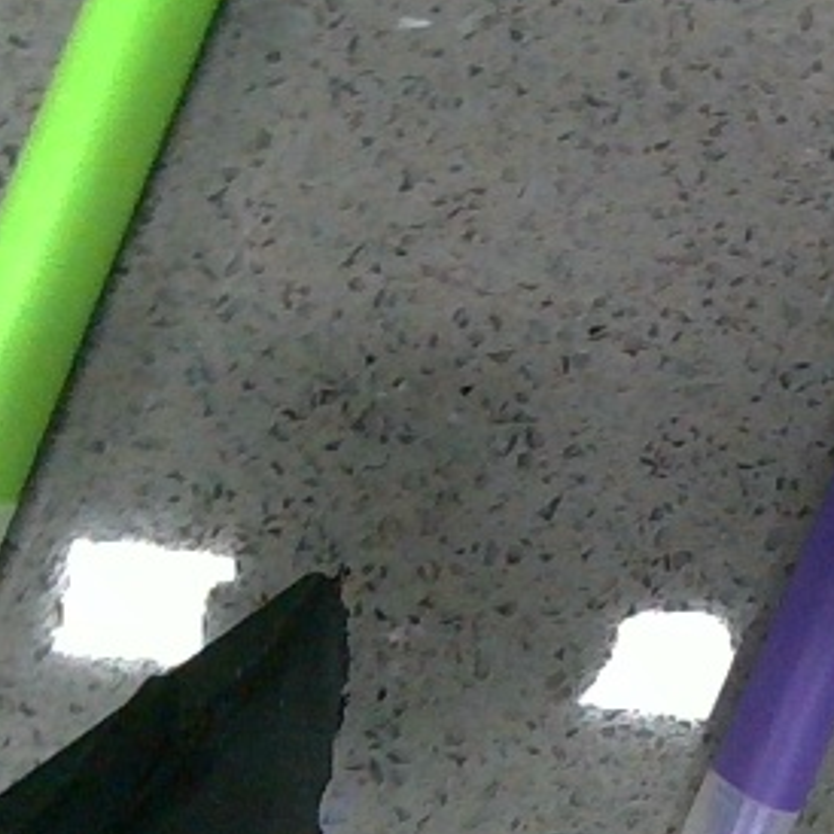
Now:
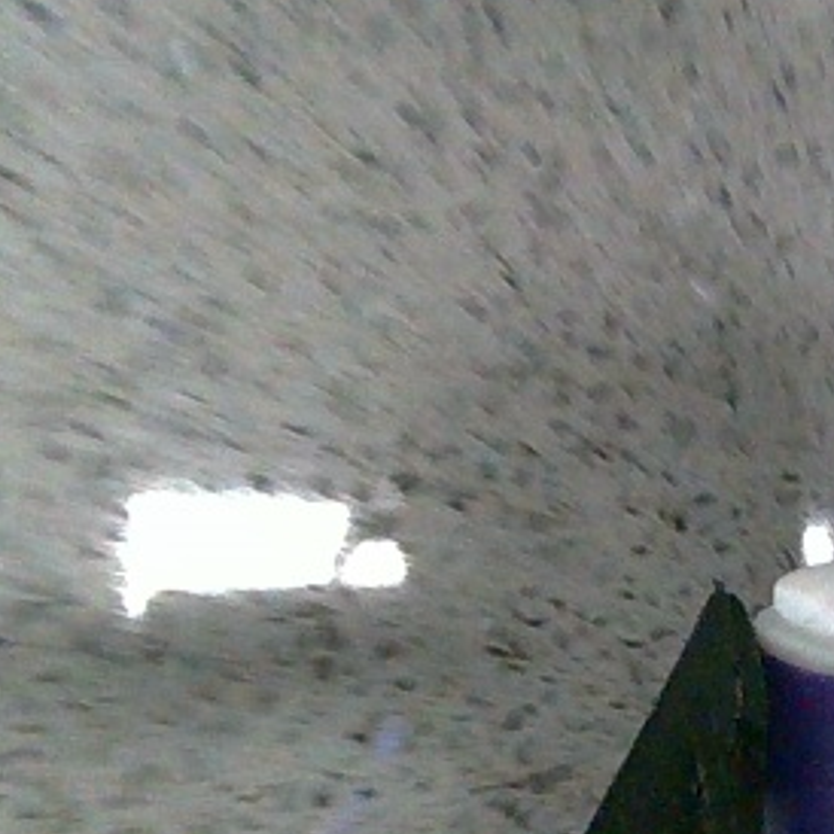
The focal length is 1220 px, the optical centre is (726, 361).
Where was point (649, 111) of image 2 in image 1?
[793, 84]
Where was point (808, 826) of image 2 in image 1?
on the gripper
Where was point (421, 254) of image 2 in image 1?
[630, 164]
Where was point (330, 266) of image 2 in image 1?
[567, 165]
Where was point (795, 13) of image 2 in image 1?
out of view
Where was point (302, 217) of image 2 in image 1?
[551, 129]
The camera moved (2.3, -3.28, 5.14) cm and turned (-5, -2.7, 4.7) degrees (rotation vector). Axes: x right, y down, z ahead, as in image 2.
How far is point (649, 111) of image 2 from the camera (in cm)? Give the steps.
In image 1: (793, 84)
Lens distortion: small
Without the rotation = (793, 84) rotated by (5, 2.7, -4.7) degrees = (825, -39)
Parallax in x = 825 - 649 = 176 px
Pixels from centre = 825 - 726 = 99 px
Depth = (focal length · move right - pixels from centre · move ahead) / parallax = (1220 · 2.3 - 99 · 5.14) / 176 = (2806 - 508.86) / 176 = 2297.14 / 176 = 13.1 cm
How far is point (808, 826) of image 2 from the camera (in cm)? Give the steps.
In image 1: it moves with the camera, so can't triangulate
Depth ≈ 8.7 cm
